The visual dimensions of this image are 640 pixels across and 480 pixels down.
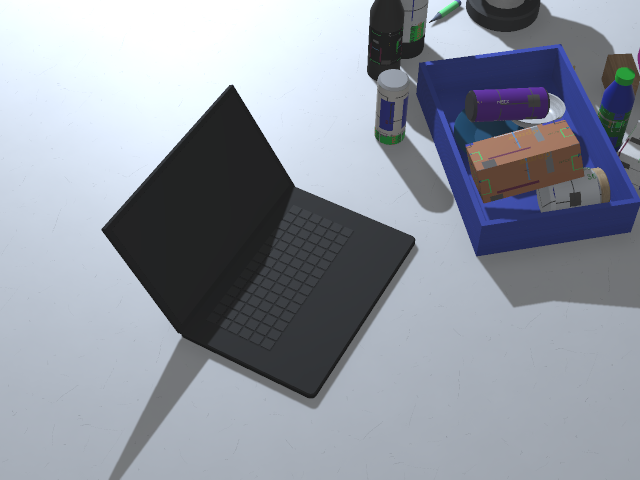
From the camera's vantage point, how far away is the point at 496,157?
176.0 cm

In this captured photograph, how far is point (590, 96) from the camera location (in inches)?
79.63

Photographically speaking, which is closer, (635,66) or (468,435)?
(468,435)

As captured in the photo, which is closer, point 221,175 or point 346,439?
point 346,439

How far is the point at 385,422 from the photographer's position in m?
1.60

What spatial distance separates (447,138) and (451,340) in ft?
1.18

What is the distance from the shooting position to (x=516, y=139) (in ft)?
5.87

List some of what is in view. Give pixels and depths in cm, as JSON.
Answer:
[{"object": "can", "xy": [507, 104], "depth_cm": 186.5}]

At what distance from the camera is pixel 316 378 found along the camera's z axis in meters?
1.63

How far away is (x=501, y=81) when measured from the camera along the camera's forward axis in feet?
6.66

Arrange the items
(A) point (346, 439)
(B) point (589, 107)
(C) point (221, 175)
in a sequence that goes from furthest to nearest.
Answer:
(B) point (589, 107), (C) point (221, 175), (A) point (346, 439)

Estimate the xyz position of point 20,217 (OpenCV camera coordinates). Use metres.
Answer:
(-0.488, -0.037, 1.833)

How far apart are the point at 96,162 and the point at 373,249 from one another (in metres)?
0.50

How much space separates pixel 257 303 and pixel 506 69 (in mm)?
657

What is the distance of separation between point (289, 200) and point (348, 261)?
6.23 inches

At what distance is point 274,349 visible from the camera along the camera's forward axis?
1.66 meters

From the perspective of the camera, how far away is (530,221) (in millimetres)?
1745

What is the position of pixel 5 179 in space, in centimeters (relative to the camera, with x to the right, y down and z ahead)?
(-52.7, -10.1, 188.6)
